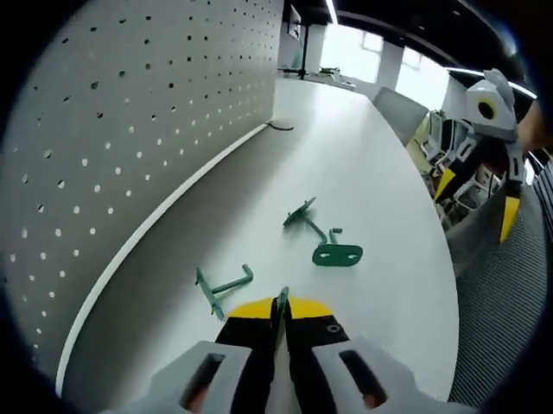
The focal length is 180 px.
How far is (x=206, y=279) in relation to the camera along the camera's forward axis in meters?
0.135

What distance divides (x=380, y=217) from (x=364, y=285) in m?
0.098

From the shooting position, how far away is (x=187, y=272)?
0.136m

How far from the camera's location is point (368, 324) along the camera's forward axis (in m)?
0.116

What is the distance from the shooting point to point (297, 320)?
0.076 metres

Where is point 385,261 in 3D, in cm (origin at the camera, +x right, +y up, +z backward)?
(11.0, -5.0, -15.9)

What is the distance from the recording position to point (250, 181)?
0.742 feet

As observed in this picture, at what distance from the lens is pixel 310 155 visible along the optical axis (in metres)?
0.288

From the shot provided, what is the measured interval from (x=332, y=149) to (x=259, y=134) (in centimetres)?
14.3

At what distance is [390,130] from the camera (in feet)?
1.685

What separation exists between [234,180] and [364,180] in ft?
0.616

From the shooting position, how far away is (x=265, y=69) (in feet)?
0.858

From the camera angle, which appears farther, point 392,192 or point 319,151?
point 319,151

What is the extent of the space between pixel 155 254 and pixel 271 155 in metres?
0.213

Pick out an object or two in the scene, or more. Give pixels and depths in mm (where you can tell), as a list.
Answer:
- grey pegboard wall [130, 129]
- green hook [221, 287]: 124 mm
- white table [363, 164]: 290 mm
- green mounting plate [337, 254]: 146 mm

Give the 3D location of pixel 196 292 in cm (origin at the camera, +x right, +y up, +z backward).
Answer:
(-6.5, -6.4, -12.6)

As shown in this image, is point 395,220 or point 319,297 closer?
point 319,297

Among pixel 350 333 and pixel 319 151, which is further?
pixel 319 151
